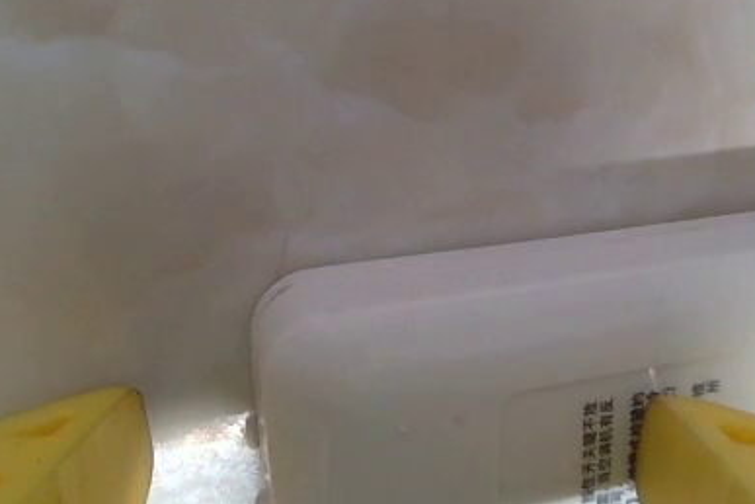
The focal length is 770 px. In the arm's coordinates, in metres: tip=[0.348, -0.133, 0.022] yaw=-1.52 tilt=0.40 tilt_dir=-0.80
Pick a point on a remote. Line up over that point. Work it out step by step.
Remote: pixel (558, 360)
Going straight down, the gripper lands at: (395, 431)
Error right in the image ≈ 0.017 m
Error up in the image ≈ 0.012 m
Image right, in the arm's axes = (cos(yaw), sin(yaw)) = (cos(-1.52), sin(-1.52)) = (0.051, -0.999)
Image up, in the arm's axes = (-sin(yaw), cos(yaw)) = (0.999, 0.051)
Move = error right × image right + error up × image up = 0.017 × (0.051, -0.999) + 0.012 × (0.999, 0.051) = (0.013, -0.016) m
Goal = tip + move = (0.348, -0.133) + (0.013, -0.016) = (0.361, -0.149) m
Distance to move = √(0.013² + (-0.016)²) = 0.021 m
Already lined up (within 0.02 m)? 0.021 ≥ 0.02, so no
